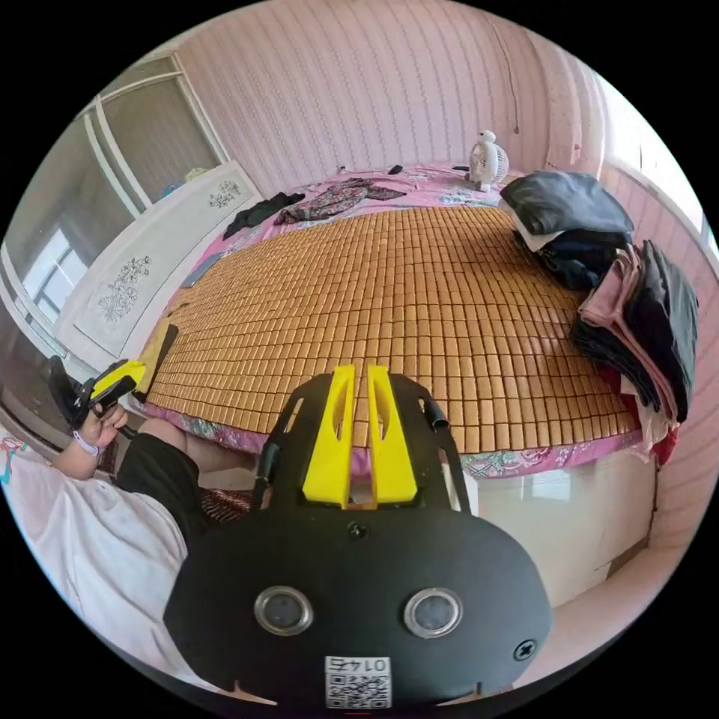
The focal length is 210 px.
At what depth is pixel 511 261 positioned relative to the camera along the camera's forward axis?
1.366 ft

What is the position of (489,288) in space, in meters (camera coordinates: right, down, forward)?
(0.278, -0.169, 0.384)

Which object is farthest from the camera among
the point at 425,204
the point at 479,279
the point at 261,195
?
the point at 261,195

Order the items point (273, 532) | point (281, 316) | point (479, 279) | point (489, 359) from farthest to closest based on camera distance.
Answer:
point (281, 316)
point (479, 279)
point (489, 359)
point (273, 532)

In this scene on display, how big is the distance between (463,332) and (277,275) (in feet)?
1.912

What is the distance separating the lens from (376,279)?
488 mm

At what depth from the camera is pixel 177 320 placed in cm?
72.7

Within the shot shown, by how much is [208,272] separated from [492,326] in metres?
1.269

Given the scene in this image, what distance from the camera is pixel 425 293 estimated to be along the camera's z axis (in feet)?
1.371

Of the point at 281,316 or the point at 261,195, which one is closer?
the point at 281,316

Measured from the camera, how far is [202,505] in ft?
1.037

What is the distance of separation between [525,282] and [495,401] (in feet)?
1.031

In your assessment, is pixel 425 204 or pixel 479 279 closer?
pixel 479 279

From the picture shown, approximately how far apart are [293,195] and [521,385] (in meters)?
1.688

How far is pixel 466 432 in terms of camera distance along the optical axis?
27.4cm

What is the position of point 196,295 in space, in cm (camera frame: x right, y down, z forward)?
(-77.7, -34.0, 78.1)

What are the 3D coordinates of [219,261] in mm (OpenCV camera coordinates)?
(-772, -579, 915)

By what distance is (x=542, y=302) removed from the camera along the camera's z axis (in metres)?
0.335

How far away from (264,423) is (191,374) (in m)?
0.352

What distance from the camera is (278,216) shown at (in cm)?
86.6

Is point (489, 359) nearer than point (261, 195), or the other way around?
point (489, 359)

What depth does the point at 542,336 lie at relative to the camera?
0.305 metres

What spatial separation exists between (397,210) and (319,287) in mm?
489
